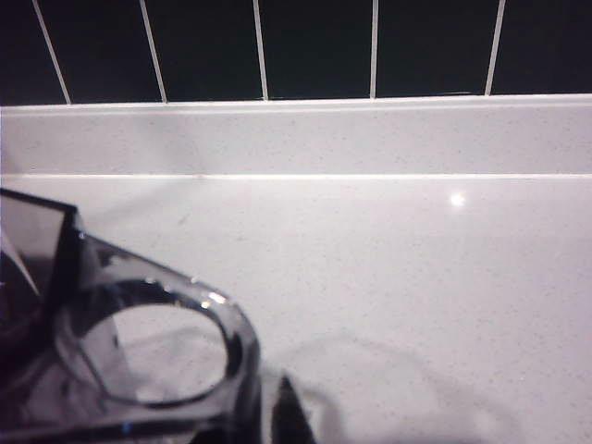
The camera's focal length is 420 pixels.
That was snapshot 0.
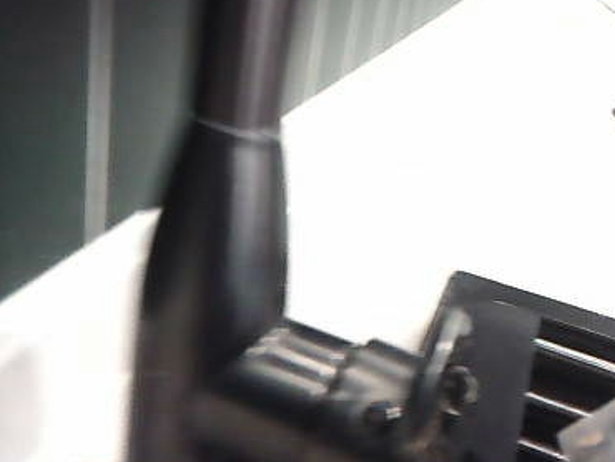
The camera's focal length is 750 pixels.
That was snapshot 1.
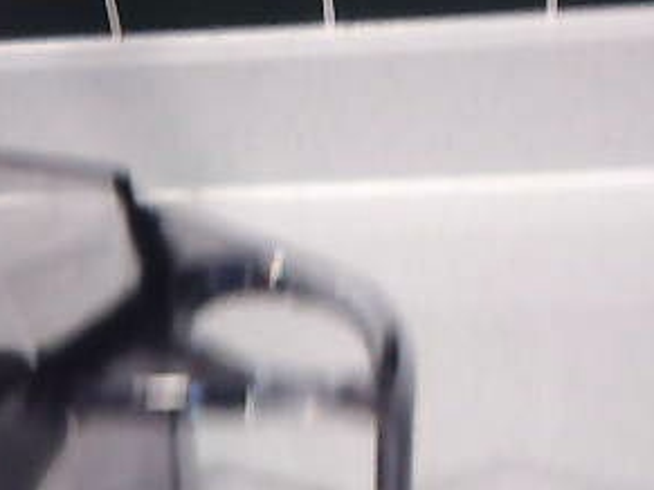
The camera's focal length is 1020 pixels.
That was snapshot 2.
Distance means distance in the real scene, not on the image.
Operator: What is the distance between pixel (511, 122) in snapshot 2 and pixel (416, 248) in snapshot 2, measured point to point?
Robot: Pixel (511, 122) in snapshot 2 and pixel (416, 248) in snapshot 2 are 6.3 centimeters apart.
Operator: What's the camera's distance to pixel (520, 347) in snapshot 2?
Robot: Pixel (520, 347) in snapshot 2 lies at roughly 27.9 centimeters from the camera.
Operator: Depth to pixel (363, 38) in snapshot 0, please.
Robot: Relative to the camera, pixel (363, 38) in snapshot 0 sits at a depth of 28.1 centimeters.
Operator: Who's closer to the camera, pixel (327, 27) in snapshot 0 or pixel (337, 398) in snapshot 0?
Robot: Looking at pixel (327, 27) in snapshot 0 and pixel (337, 398) in snapshot 0, the camera sits closer to pixel (337, 398) in snapshot 0.
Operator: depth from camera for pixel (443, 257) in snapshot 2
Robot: Relative to the camera, pixel (443, 257) in snapshot 2 sits at a depth of 33.2 centimeters.
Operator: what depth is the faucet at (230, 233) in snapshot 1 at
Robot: From the lens, the faucet at (230, 233) in snapshot 1 is about 17.7 centimeters away.
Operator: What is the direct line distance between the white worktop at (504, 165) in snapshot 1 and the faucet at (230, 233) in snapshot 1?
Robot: The distance separating the white worktop at (504, 165) in snapshot 1 and the faucet at (230, 233) in snapshot 1 is roughly 48.3 centimeters.
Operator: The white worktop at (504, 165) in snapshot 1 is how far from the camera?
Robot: Seen from the camera, the white worktop at (504, 165) in snapshot 1 lies at a depth of 62.0 centimeters.
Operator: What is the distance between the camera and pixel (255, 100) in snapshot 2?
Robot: Pixel (255, 100) in snapshot 2 is at a depth of 37.5 centimeters.
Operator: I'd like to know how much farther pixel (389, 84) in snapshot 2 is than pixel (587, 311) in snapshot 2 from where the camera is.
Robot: Relative to the camera, pixel (389, 84) in snapshot 2 is deeper than pixel (587, 311) in snapshot 2 by 7.3 centimeters.
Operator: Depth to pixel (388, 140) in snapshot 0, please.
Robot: Pixel (388, 140) in snapshot 0 is at a depth of 30.3 centimeters.
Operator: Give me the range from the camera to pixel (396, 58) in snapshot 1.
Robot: Measured from the camera, pixel (396, 58) in snapshot 1 is 69.6 centimeters away.
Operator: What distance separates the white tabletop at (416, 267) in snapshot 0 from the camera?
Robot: The white tabletop at (416, 267) in snapshot 0 sits 22.6 centimeters from the camera.
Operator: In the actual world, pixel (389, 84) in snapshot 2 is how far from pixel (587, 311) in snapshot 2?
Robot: Measured point to point, pixel (389, 84) in snapshot 2 and pixel (587, 311) in snapshot 2 are 11.8 centimeters apart.
